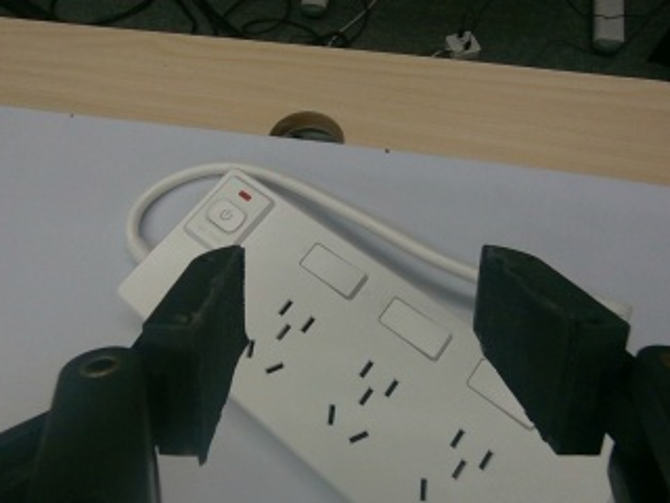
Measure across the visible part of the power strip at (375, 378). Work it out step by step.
Real size: about 8.4 cm
Endpoints: (304, 460), (439, 306)
Size in pixels = sqrt((439 - 304)^2 + (460 - 306)^2) = 205 px
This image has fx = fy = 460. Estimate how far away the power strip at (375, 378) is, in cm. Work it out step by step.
Depth = focal length * real size / size in pixels = 460 * 8.4 / 205 = 18.8 cm
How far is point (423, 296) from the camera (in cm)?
20.0
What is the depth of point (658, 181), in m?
0.270
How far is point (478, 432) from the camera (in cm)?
17.7
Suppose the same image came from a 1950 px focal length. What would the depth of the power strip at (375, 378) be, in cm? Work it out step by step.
Depth = focal length * real size / size in pixels = 1950 * 8.4 / 205 = 79.9 cm
